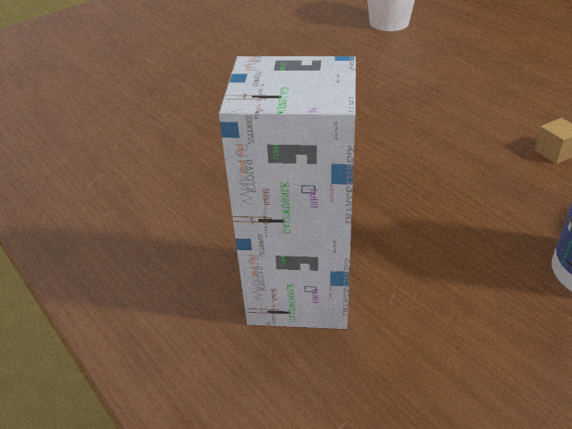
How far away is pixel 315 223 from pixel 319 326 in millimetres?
105

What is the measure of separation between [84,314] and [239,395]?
149 mm

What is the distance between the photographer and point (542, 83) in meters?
0.72

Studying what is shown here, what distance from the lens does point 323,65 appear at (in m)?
0.38

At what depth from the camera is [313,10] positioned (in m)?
0.91

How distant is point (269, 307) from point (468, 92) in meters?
0.41

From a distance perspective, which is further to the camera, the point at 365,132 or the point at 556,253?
the point at 365,132

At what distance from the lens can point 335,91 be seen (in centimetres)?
35.6

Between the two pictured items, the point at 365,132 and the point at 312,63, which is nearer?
the point at 312,63

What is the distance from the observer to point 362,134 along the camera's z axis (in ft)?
2.16

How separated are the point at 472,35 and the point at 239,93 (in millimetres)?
571

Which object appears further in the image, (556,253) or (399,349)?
(556,253)

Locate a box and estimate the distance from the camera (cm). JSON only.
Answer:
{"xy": [291, 185], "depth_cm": 37.4}

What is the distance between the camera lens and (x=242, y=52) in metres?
0.82

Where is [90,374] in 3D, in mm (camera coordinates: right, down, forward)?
(-141, 116, 441)

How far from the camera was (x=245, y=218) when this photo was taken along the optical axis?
396mm

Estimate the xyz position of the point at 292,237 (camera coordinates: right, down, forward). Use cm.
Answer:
(0.4, 1.5, 40.3)

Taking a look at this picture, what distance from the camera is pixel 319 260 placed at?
41.5 cm
